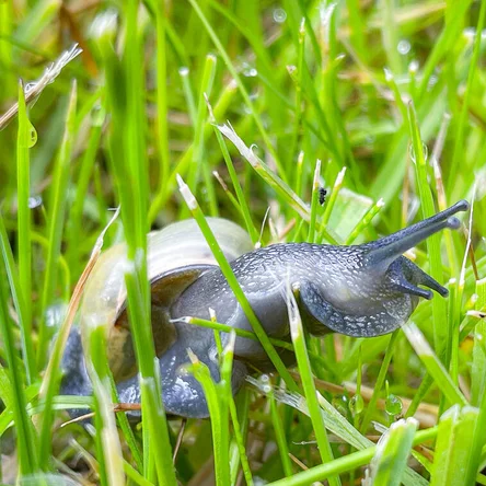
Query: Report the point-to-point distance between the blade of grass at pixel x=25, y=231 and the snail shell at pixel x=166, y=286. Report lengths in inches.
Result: 0.6
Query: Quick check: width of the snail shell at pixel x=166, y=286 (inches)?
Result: 0.7
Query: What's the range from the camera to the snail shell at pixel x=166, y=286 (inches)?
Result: 4.1
